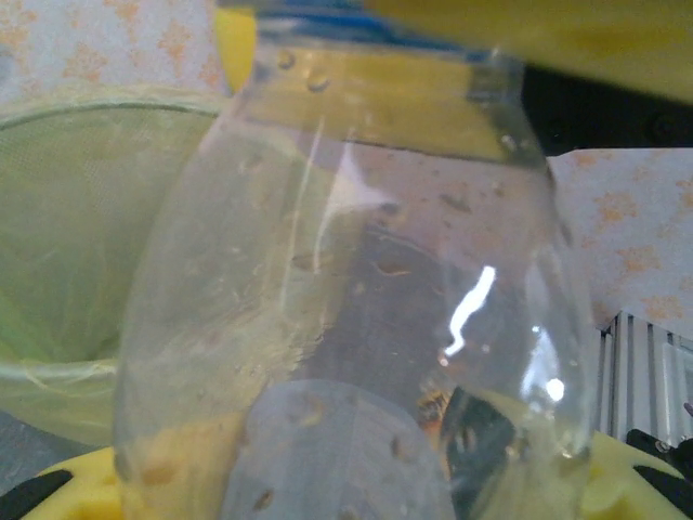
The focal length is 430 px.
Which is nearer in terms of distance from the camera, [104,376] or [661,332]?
[104,376]

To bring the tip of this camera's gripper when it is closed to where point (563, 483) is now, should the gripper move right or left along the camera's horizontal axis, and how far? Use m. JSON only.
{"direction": "right", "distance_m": 0.029}

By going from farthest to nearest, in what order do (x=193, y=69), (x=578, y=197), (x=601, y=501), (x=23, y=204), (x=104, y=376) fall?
(x=193, y=69), (x=578, y=197), (x=23, y=204), (x=104, y=376), (x=601, y=501)

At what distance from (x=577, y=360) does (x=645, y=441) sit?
13.3cm

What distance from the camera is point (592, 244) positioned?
2.094 ft

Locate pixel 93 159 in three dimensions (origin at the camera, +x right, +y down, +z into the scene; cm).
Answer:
(-19.5, -8.0, 33.3)

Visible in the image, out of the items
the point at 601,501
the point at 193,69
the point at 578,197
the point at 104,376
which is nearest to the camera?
the point at 601,501

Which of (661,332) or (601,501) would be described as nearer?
(601,501)

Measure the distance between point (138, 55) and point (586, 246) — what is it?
69.3 cm

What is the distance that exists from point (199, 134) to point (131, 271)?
0.530 ft

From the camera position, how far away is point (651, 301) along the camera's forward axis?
648 millimetres

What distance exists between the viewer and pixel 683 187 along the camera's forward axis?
1.783ft

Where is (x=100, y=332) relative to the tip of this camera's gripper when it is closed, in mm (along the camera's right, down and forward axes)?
(-246, 37, 335)

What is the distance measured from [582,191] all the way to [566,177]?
30 millimetres

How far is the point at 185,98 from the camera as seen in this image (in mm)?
351

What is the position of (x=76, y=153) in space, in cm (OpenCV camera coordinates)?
(-20.3, -8.3, 32.4)

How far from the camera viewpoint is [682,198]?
0.55m

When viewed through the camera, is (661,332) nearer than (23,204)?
No

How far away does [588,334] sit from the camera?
25.95 inches

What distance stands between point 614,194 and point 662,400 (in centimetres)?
28.5

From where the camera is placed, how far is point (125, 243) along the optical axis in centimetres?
39.5

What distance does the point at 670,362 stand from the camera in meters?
0.62

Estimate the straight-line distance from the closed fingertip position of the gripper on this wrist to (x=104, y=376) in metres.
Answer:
0.14

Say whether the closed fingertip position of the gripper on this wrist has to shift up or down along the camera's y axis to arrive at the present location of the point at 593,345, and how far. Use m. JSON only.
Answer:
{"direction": "down", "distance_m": 0.093}

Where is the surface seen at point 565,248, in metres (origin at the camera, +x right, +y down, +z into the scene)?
(0.351, -0.019, 0.662)

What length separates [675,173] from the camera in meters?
0.54

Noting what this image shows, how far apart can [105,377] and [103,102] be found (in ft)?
0.78
